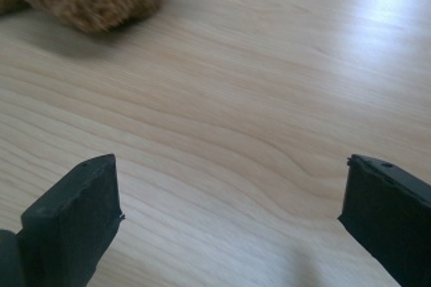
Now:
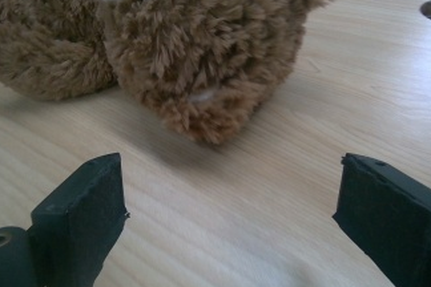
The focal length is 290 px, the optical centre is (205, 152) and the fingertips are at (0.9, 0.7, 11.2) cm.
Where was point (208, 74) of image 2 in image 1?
out of view
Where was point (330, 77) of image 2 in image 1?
out of view
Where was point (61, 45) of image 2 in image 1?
out of view
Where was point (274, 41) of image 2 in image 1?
out of view
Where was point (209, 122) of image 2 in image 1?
[91, 6]
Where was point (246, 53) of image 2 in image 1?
out of view
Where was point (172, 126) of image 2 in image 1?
[63, 13]
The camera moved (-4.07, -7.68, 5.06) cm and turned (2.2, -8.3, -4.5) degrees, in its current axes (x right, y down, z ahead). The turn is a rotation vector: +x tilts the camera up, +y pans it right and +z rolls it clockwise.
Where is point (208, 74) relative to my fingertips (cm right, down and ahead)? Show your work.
Match in image 1: out of view, so can't triangulate
Estimated depth ≈ 14.4 cm
Right of the camera = (x - centre x) · depth / focal length = (208 - 205) · 14.4 / 290 = 0.1 cm
Down from the camera = (y - centre y) · depth / focal length = (74 - 152) · 14.4 / 290 = -3.9 cm
From the fingertips = (right, down, depth) - fingertips = (0.1, -3.9, 14.4) - (0.9, 0.7, 11.2) = (-0.8, -4.6, 3.2) cm
Between the fingers? no
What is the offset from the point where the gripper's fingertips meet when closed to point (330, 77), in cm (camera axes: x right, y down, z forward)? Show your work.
Match in image 1: out of view, so can't triangulate
Estimated depth ≈ 21.7 cm
Right of the camera = (x - centre x) · depth / focal length = (330 - 205) · 21.7 / 290 = 9.4 cm
Down from the camera = (y - centre y) · depth / focal length = (77 - 152) · 21.7 / 290 = -5.6 cm
From the fingertips = (right, down, depth) - fingertips = (9.4, -5.6, 21.7) - (0.9, 0.7, 11.2) = (8.5, -6.3, 10.5) cm
Between the fingers? no
